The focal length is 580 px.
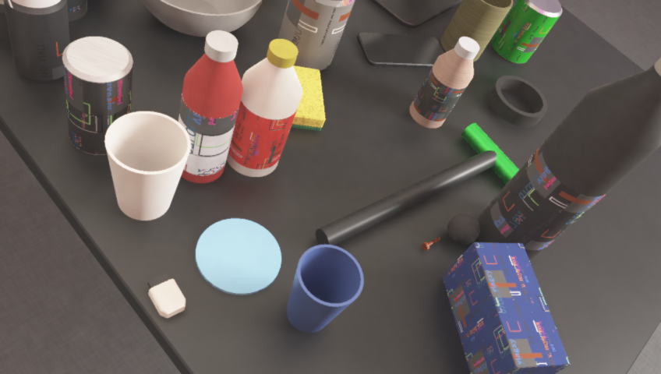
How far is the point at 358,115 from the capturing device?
0.821 metres

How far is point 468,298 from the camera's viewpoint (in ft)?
2.099

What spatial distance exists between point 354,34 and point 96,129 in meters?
0.466

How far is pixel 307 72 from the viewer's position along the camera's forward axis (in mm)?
808

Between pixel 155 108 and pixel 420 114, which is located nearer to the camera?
pixel 155 108

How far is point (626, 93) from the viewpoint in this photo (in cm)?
55.5

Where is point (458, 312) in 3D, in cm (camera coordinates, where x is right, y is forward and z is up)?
(14.6, 65.6, -14.3)

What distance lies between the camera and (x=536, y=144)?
0.902 meters

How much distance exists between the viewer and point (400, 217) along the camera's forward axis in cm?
73.1

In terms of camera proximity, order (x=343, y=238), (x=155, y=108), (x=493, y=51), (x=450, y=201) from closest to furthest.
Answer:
(x=343, y=238), (x=155, y=108), (x=450, y=201), (x=493, y=51)

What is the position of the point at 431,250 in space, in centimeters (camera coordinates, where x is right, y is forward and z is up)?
(12.5, 71.5, -7.9)

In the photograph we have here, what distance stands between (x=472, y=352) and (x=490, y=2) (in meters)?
0.601

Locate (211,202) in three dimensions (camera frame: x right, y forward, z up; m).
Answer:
(-0.136, 0.662, -0.017)

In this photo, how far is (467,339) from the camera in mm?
637

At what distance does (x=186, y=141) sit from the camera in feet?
1.904

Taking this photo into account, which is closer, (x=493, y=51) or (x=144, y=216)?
(x=144, y=216)

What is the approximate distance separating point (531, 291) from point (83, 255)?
3.411ft

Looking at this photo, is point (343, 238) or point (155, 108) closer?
point (343, 238)

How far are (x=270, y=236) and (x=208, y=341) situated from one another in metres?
0.140

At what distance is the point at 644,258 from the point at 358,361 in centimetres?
47.8

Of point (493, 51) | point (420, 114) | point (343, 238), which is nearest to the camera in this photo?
point (343, 238)

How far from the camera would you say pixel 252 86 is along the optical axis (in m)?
0.606

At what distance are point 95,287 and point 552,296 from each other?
3.182 ft
